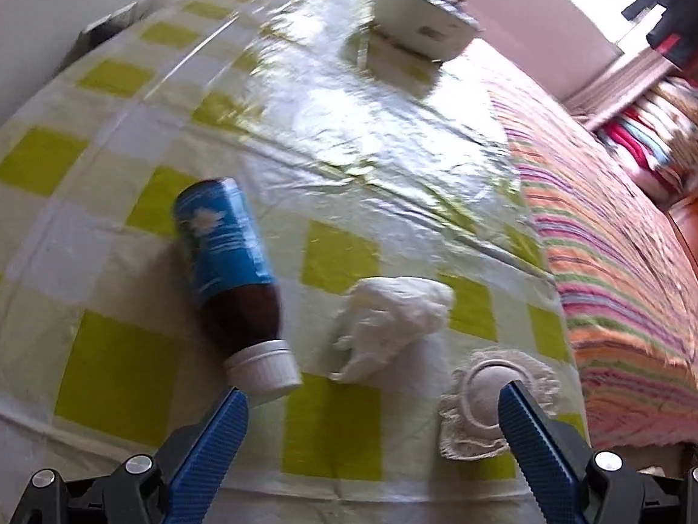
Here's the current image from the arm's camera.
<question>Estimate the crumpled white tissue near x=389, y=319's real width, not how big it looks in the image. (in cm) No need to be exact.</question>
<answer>Roughly 5 cm.</answer>
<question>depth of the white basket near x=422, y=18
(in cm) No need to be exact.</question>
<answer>Roughly 53 cm.</answer>
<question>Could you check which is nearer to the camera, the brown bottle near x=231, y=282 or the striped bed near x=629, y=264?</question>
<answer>The brown bottle.</answer>
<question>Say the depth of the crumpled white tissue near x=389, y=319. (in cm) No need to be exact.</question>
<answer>Roughly 20 cm.</answer>
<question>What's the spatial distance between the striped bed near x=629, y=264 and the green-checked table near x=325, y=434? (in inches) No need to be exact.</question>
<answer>Roughly 28 in.</answer>
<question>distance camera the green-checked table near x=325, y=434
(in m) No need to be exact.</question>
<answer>Roughly 0.18 m.</answer>
